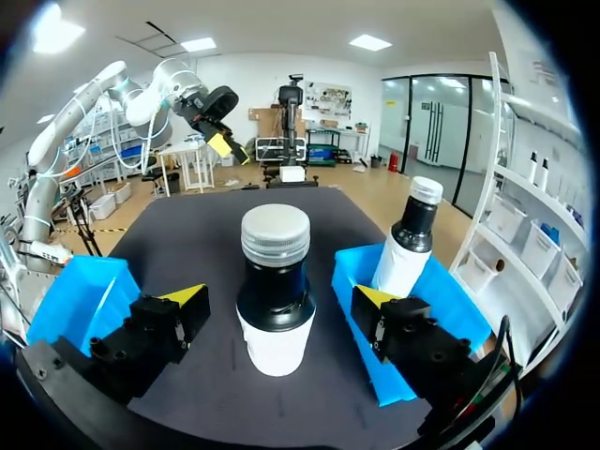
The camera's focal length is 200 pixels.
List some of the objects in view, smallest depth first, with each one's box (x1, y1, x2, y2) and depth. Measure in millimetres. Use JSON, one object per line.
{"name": "black and white bottle", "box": [236, 203, 316, 376], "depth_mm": 120}
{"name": "black and white bottle", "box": [372, 176, 443, 297], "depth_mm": 194}
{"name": "white table", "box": [158, 141, 215, 197], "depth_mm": 1835}
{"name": "white storage bin", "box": [112, 182, 131, 204], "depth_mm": 2205}
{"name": "cardboard box", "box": [248, 108, 306, 138], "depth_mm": 3600}
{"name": "red fire extinguisher", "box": [388, 152, 399, 172], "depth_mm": 3792}

